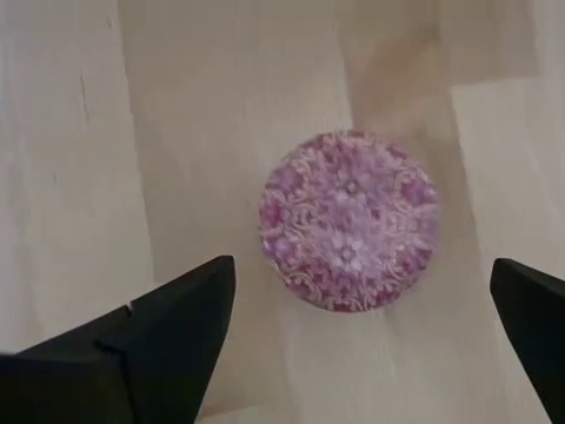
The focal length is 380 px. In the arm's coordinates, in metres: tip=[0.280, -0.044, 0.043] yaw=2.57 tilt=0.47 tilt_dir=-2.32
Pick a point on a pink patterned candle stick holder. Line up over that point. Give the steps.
Pink patterned candle stick holder: pixel (349, 222)
Spot straight below the gripper: (357, 272)
Error right in the picture ~ -0.003 m
Error up in the picture ~ 0.017 m
Picture right, in the arm's axes = (cos(yaw), sin(yaw)) = (cos(2.57), sin(2.57)) = (-0.841, 0.541)
Picture up, in the arm's axes = (-sin(yaw), cos(yaw)) = (-0.541, -0.841)
Move = error right * picture right + error up * picture up = -0.003 * (-0.841, 0.541) + 0.017 * (-0.541, -0.841) = (-0.007, -0.016) m
Goal = tip + move = (0.280, -0.044) + (-0.007, -0.016) = (0.273, -0.060) m
Distance to move = sqrt((-0.007)**2 + (-0.016)**2) = 0.017 m
Lined up to begin with (within 0.02 m)? 0.017 < 0.02, so yes
